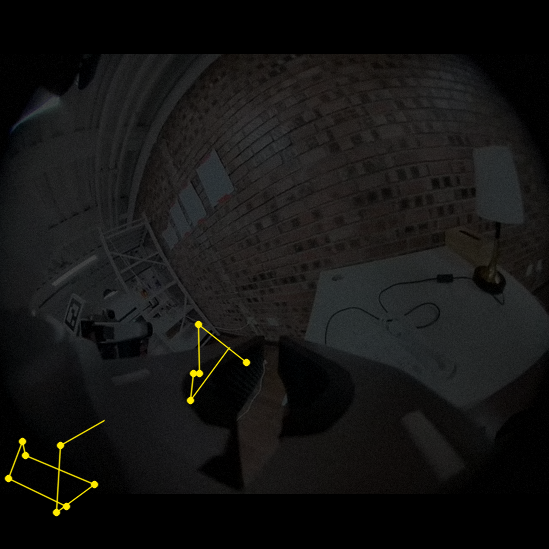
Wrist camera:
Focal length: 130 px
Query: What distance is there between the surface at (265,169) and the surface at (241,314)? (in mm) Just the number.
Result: 1170
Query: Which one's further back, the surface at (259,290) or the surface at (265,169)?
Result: surface at (259,290)
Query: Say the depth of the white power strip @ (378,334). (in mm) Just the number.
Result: 256
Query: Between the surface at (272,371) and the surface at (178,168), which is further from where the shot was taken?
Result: surface at (272,371)
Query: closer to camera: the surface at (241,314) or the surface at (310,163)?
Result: surface at (310,163)
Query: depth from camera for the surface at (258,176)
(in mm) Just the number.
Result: 559
